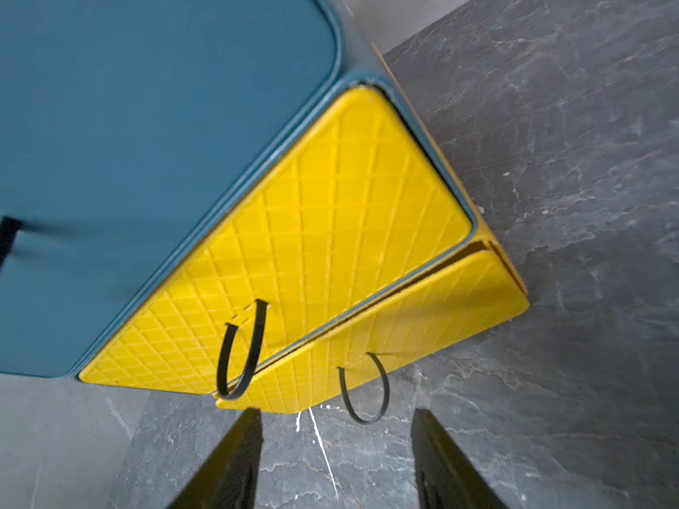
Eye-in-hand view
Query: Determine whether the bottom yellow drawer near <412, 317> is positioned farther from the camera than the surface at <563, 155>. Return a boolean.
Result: false
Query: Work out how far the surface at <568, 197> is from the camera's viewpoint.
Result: The z-distance from the camera to the surface at <568, 197> is 16.4cm.
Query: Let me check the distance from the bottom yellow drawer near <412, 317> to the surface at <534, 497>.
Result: In the real scene, the bottom yellow drawer near <412, 317> and the surface at <534, 497> are separated by 8.8cm, point to point.
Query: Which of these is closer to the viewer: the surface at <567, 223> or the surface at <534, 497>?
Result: In the depth comparison of the surface at <567, 223> and the surface at <534, 497>, the closer one is the surface at <534, 497>.
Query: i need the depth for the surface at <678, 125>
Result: The distance between the lens and the surface at <678, 125> is 14.3cm.
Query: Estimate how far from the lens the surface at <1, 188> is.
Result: In this image, the depth of the surface at <1, 188> is roughly 6.5cm.
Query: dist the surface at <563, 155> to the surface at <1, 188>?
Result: A string stretched from the surface at <563, 155> to the surface at <1, 188> would measure 23.9cm.
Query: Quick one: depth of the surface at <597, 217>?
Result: The surface at <597, 217> lies at roughly 15.1cm from the camera.
